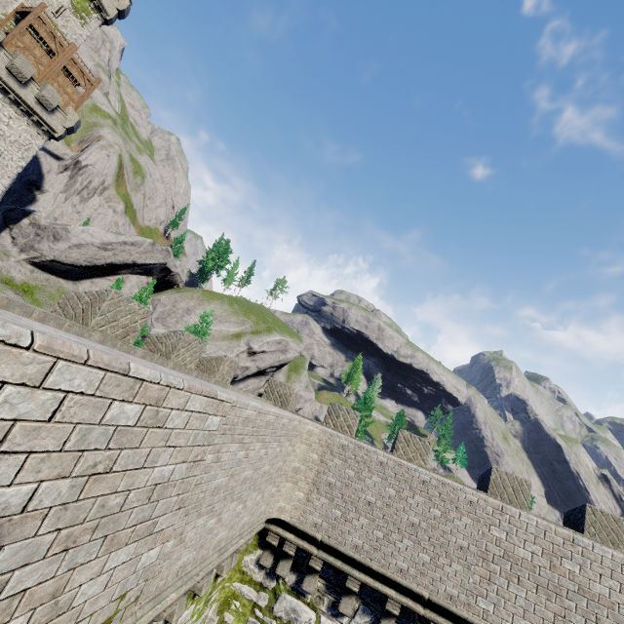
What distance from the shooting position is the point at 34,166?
5019 centimetres

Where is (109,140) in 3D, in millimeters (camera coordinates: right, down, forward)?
(-39109, -33078, 60312)

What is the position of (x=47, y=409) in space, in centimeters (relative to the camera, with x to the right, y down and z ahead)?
(-159, 58, 188)

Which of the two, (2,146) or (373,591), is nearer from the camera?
(373,591)

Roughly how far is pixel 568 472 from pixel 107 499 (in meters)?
109

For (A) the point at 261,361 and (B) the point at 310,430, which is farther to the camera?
(A) the point at 261,361

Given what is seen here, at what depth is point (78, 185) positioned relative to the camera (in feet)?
177

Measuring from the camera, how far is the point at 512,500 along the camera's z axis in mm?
11117

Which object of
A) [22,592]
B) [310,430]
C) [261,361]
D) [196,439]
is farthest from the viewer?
[261,361]

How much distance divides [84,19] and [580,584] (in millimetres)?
54238

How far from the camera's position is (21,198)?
48.6 m

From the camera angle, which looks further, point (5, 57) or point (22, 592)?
point (5, 57)

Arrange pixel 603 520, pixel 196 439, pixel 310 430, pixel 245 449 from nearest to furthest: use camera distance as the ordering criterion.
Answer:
pixel 196 439 → pixel 245 449 → pixel 310 430 → pixel 603 520

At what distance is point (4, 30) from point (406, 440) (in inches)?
1745

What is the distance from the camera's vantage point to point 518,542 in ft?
24.2

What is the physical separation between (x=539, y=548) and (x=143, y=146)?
98.0m

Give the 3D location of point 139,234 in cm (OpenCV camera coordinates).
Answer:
(-3506, -1579, 6356)

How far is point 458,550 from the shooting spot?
7504 mm

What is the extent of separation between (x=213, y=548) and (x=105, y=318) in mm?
5079

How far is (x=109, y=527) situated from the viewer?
269 cm

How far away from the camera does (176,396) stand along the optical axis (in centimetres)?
302

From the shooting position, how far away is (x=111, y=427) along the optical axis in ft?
7.81

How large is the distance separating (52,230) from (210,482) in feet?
150
